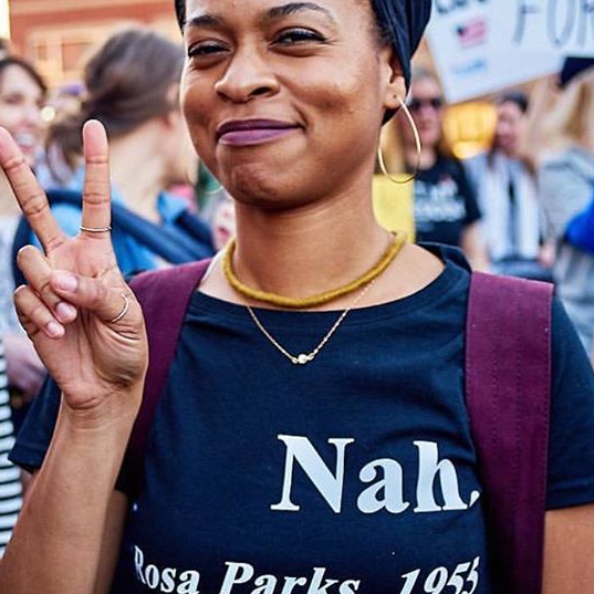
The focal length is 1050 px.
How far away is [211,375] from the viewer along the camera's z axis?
60.6 inches

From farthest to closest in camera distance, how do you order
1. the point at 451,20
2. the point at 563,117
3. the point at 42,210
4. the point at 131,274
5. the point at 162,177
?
1. the point at 563,117
2. the point at 451,20
3. the point at 162,177
4. the point at 131,274
5. the point at 42,210

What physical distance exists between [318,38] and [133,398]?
0.57 meters

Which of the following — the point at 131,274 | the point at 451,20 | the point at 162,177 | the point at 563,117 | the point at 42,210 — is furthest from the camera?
the point at 563,117

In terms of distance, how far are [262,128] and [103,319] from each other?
35cm

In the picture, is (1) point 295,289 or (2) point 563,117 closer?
(1) point 295,289

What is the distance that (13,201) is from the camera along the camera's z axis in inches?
150

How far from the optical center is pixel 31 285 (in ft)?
4.54

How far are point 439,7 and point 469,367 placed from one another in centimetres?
329

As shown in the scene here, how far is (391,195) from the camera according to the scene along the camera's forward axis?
3.69 metres

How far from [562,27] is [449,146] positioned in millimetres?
2793

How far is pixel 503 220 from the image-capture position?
20.5 feet

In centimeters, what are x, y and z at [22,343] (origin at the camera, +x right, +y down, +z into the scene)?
(-80, 14, 309)

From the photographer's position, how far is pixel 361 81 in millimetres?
1510

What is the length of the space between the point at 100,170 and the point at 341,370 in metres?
0.44

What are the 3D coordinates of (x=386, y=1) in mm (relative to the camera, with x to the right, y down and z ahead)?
(131, -432, 1530)

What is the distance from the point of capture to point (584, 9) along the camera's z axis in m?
3.08

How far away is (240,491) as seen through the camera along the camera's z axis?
147 centimetres

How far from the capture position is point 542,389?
149 cm

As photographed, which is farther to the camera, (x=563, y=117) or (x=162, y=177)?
(x=563, y=117)

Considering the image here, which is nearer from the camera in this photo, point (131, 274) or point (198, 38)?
point (198, 38)

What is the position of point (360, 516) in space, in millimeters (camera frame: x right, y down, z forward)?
(87, 300, 1443)

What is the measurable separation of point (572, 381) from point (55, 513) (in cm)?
75
